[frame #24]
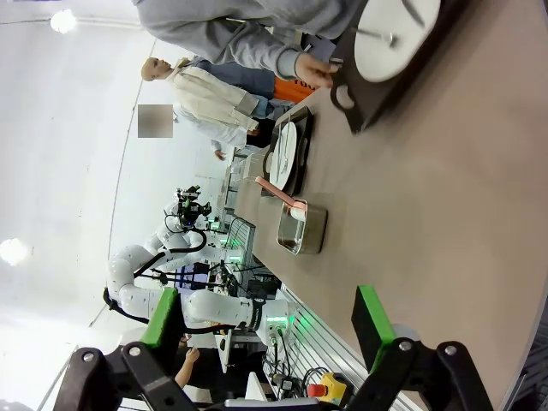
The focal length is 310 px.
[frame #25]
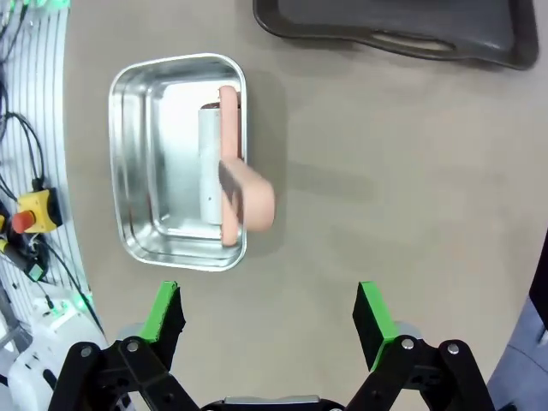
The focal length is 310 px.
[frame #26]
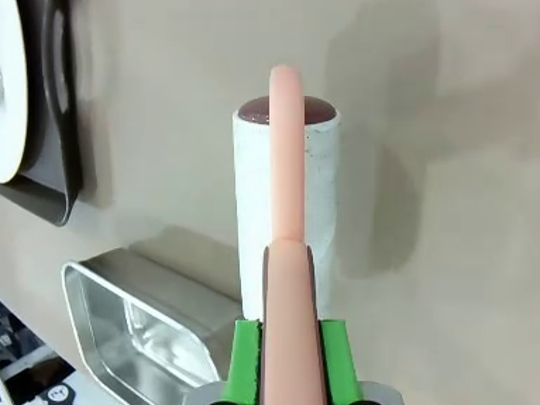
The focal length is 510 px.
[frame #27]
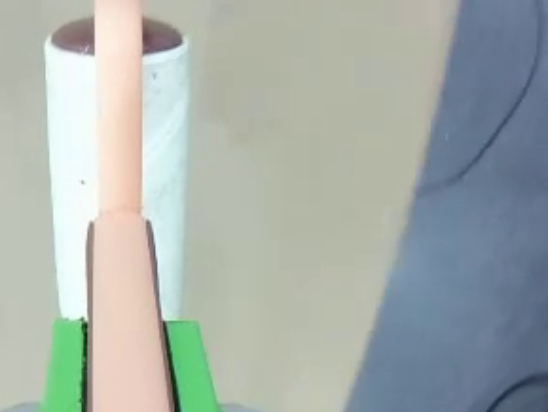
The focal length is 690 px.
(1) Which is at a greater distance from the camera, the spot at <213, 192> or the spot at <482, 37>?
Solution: the spot at <482, 37>
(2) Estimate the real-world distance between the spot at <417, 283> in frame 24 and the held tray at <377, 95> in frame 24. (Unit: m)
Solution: roughly 0.33 m
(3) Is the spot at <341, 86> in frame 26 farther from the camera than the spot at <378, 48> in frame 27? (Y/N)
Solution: N
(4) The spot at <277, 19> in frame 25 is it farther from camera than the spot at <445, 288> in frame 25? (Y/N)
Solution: N
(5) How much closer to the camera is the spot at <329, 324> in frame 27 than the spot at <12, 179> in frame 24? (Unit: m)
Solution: 3.49 m
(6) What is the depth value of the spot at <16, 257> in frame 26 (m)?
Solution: roughly 0.62 m
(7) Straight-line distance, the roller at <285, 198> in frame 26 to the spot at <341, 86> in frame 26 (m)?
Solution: roughly 0.10 m
